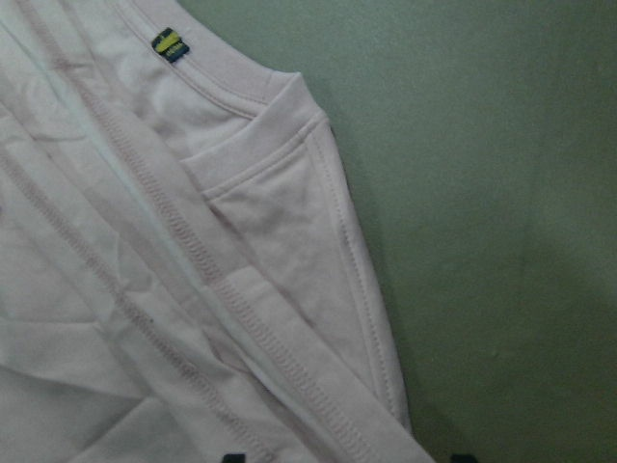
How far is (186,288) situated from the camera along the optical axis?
18.4 cm

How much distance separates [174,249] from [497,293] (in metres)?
0.129

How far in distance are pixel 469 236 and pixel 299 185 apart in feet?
0.226

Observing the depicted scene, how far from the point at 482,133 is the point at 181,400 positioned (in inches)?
6.22

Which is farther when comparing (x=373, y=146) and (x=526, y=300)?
(x=373, y=146)

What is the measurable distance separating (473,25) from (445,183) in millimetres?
64

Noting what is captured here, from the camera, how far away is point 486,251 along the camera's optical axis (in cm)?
16.5

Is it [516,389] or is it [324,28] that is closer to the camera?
[516,389]

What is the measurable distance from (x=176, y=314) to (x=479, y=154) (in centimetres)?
13.6

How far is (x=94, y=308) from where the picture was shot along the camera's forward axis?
0.195 metres

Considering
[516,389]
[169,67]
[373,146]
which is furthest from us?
[169,67]

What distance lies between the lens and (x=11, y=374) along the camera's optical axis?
7.92 inches

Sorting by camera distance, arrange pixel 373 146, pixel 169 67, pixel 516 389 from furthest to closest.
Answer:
pixel 169 67, pixel 373 146, pixel 516 389

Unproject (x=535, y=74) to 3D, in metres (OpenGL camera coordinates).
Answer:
(0.085, 0.059, -0.168)

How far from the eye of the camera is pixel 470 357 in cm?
16.2

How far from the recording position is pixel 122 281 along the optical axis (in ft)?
0.630

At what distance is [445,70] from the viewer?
0.579ft

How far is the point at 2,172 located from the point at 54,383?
103 mm

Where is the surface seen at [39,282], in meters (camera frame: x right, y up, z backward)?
(-0.124, -0.024, -0.203)

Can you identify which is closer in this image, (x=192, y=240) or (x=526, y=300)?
(x=526, y=300)

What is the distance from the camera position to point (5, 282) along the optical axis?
20.7 centimetres

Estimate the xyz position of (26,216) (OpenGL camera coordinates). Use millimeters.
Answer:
(-132, 6, -207)

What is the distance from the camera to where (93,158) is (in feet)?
0.668
